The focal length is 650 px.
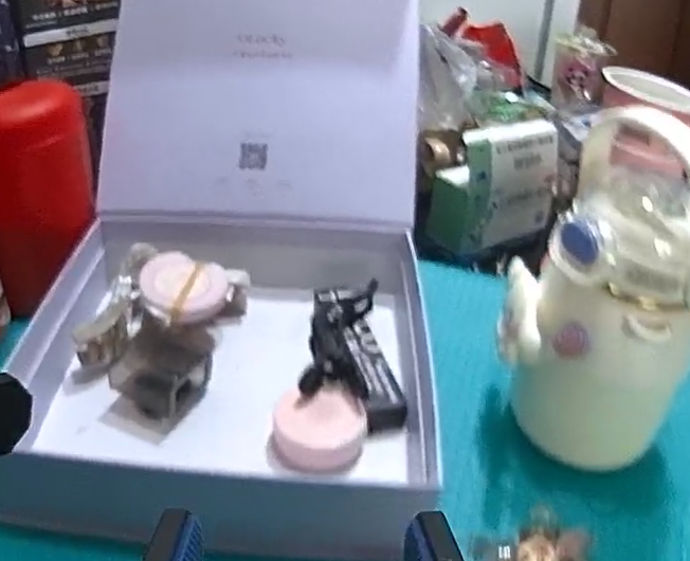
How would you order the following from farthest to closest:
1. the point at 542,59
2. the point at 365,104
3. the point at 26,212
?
the point at 542,59, the point at 365,104, the point at 26,212

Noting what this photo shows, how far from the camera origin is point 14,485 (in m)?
0.269

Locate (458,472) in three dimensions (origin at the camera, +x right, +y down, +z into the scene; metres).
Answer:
(0.063, 0.104, 0.342)

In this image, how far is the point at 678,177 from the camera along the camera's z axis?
28.9 cm

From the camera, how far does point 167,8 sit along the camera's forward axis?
0.443m

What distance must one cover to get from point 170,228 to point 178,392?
13.4cm

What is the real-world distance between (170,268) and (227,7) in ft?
0.659

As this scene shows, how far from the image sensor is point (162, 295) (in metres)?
0.377

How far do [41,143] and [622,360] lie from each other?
358mm

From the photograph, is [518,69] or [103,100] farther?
[518,69]

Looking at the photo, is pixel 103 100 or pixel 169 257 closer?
pixel 169 257

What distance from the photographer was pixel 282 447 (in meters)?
0.328

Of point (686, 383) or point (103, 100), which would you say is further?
point (103, 100)

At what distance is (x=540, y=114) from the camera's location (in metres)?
0.640

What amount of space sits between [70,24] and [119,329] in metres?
0.253

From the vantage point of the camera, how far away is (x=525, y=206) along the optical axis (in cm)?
54.7

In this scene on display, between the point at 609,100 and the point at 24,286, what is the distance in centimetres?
44.8

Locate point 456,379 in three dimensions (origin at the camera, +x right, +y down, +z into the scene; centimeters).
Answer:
(7.1, 6.2, 40.5)

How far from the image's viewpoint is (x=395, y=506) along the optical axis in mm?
268

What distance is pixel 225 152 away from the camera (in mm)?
439

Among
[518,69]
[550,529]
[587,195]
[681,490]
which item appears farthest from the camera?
[518,69]

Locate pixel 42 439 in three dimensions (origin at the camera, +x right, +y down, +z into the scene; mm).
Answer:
(-170, 87, 331)

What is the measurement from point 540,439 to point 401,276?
6.06 inches
